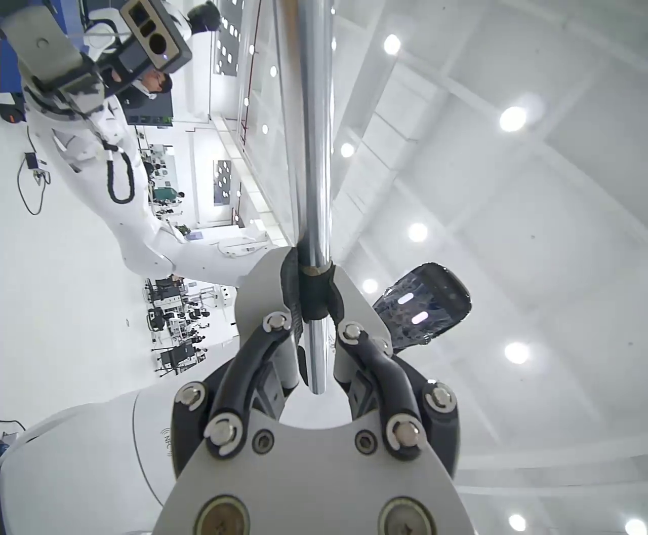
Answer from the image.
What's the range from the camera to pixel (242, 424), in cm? 6.1 cm.
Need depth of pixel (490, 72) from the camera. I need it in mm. Looks like 2705 mm.
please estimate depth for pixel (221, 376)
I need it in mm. Roughly 79 mm.
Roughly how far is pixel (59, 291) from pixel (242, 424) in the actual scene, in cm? Estimated: 316.1 cm.
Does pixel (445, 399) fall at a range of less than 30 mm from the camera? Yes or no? no
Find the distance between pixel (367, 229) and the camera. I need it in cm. 482.6 cm.
